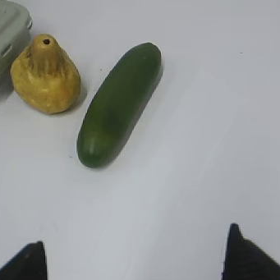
**Question:** Report the distance the cucumber at pixel (118,102) lies ahead of the fingertips along the gripper's heading. (Unit: centimeters) Answer in JSON.
**Answer:** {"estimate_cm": 30.7}

**Question:** Does the cucumber at pixel (118,102) lie on the left-hand or right-hand side of the gripper? Answer in JSON.
**Answer:** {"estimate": "left"}

